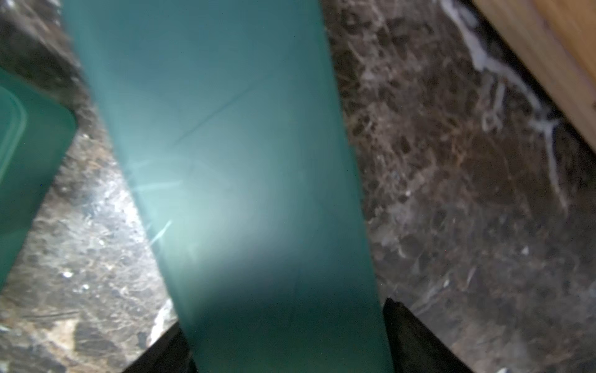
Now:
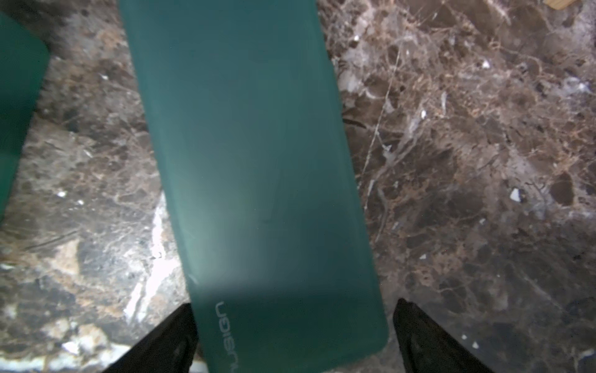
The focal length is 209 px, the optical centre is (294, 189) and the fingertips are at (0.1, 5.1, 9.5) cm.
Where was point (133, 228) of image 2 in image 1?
[134, 322]
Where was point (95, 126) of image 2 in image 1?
[113, 217]
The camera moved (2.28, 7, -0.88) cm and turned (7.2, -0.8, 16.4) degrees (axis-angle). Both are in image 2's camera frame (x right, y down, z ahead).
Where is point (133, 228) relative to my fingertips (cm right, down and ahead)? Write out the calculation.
In image 1: (134, 322)
Lens distortion: small
Without the rotation = (134, 322) rotated by (-7.2, 0.8, -16.4) degrees = (173, 406)
Parallax in y = 406 - 228 = 178 px
Pixels from centre = 406 - 189 = 217 px
Depth = (focal length * move down - pixels from centre * move ahead) / parallax = (209 * 7 - 217 * (-0.88)) / 178 = (1463 - (-190.96)) / 178 = 1653.96 / 178 = 9.3 cm
Right of the camera = (x - centre x) * depth / focal length = (133 - 294) * 9.3 / 209 = -7.2 cm
Down from the camera = (y - centre y) * depth / focal length = (228 - 189) * 9.3 / 209 = 1.7 cm
Offset = (right, down, depth) - fingertips = (-7.2, 1.7, 9.3) - (0.1, 5.1, 9.5) = (-7.3, -3.4, -0.2) cm
Between the fingers? no
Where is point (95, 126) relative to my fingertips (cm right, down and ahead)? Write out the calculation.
In image 1: (113, 217)
Lens distortion: small
Without the rotation = (113, 217) rotated by (-7.2, 0.8, -16.4) degrees = (130, 295)
Parallax in y = 295 - 126 = 169 px
Pixels from centre = 295 - 189 = 106 px
Depth = (focal length * move down - pixels from centre * move ahead) / parallax = (209 * 7 - 106 * (-0.88)) / 169 = (1463 - (-93.28)) / 169 = 1556.28 / 169 = 9.2 cm
Right of the camera ≈ -8.8 cm
Down from the camera ≈ -2.6 cm
Offset = (right, down, depth) - fingertips = (-8.8, -2.6, 9.2) - (0.1, 5.1, 9.5) = (-8.9, -7.7, -0.3) cm
Between the fingers? no
